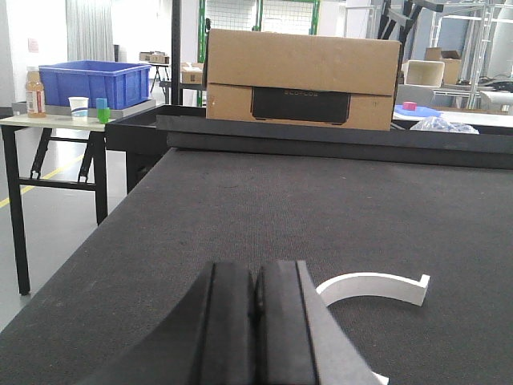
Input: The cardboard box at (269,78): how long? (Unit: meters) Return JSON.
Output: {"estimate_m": 0.44}
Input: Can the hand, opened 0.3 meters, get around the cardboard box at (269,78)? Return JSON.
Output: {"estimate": true}
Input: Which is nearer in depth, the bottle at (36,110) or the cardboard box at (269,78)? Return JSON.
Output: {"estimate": "cardboard box"}
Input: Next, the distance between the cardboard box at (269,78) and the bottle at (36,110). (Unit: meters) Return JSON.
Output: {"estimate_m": 0.89}
